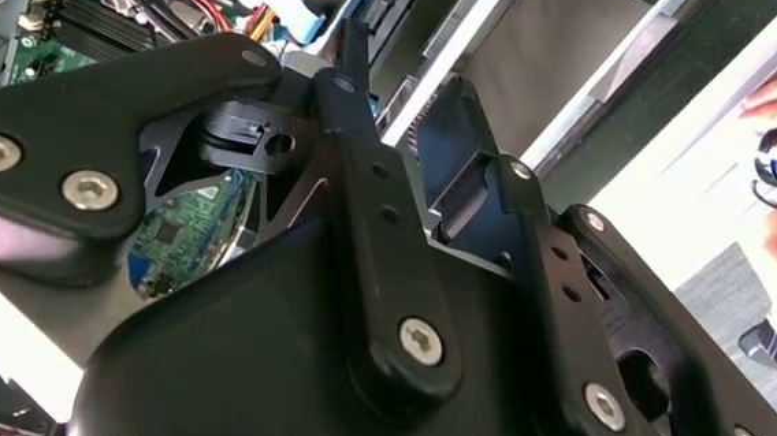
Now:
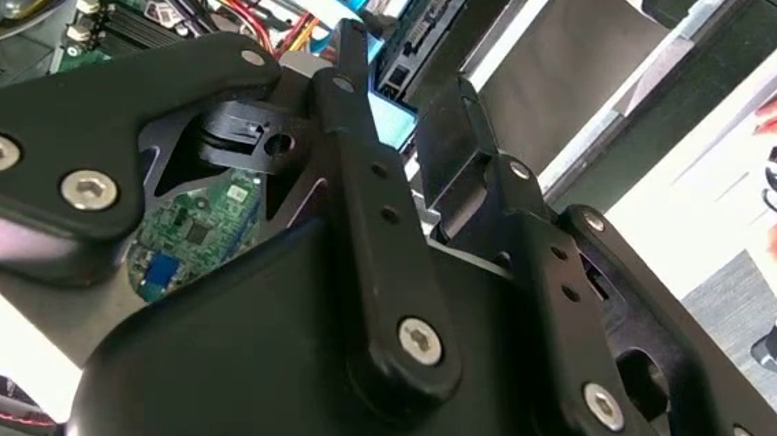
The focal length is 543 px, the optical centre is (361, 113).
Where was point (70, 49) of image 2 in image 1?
[24, 40]
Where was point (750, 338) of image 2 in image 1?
[739, 329]
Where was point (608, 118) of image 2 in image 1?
[584, 104]
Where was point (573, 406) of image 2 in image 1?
on the gripper
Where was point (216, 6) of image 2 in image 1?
out of view
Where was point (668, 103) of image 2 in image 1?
[649, 87]
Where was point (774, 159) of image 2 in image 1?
[764, 149]
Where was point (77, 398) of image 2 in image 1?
on the gripper
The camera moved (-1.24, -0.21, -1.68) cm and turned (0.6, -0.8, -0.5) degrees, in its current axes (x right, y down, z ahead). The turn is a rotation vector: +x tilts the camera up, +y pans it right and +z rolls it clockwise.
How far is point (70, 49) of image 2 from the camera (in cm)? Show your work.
In image 1: (24, 40)
Lens distortion: small
Corrected for the turn = (24, 40) rotated by (-0.6, 0.8, 0.5) degrees = (35, 44)
Shift in x = 35 - 70 = -35 px
Pixels from centre = 35 - 361 = -326 px
Depth = (focal length * move right - pixels from centre * move ahead) / shift = (543 * (-1.24) - (-326) * (-1.68)) / (-35) = (-673.32 - 547.68) / (-35) = -1221 / (-35) = 34.9 cm
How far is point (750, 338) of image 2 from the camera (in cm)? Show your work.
In image 1: (739, 329)
Lens distortion: small
Corrected for the turn = (739, 329) rotated by (-0.6, 0.8, 0.5) degrees = (750, 341)
Shift in y = 341 - 338 = 3 px, too small to triangulate
Depth by eye ~ 170.3 cm
